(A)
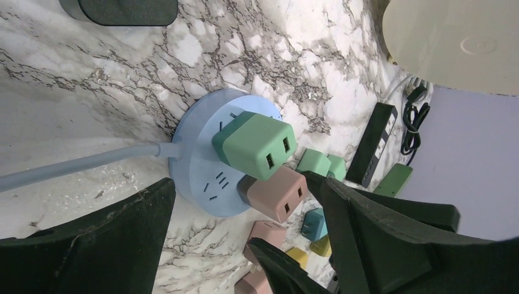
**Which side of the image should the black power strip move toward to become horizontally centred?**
left

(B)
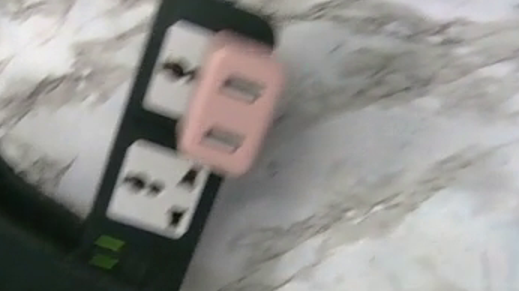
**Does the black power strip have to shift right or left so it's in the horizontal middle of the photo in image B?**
right

